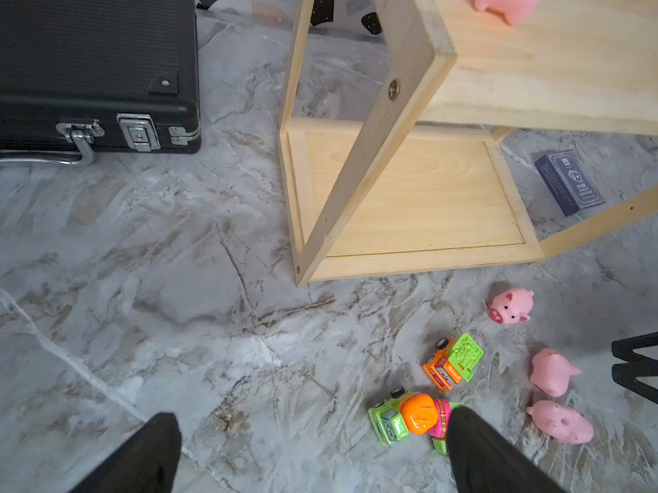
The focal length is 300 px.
Q1. If the pig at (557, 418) swapped spots with whatever lies at the centre of the frame, would the centre item head right or left?
A1. Right.

Q2. If you counted objects on each side of the photo's vertical midline, which side's count, left or right, would leave out the pig?
A2. Left.

